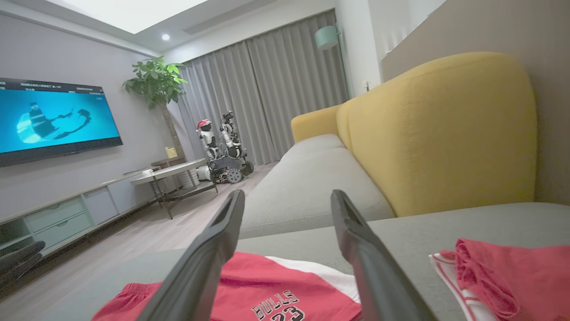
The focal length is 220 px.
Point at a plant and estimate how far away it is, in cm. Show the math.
Location: (156, 80)
Endpoints: (146, 102), (166, 63)
Size in pixels = √((166 − 146)² + (102 − 63)²) = 44 px
Actual size ≈ 65.1 cm
Depth = focal length × actual size / size in pixels = 220 × 65.1 / 44 = 325.5 cm
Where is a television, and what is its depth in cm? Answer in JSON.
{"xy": [53, 120], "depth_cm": 202.8}
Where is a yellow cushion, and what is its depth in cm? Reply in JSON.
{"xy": [441, 134], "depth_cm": 49.3}
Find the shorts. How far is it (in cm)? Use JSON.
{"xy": [276, 290], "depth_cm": 30.7}
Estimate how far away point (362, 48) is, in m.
2.019
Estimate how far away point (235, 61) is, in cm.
365.2
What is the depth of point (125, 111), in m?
2.869
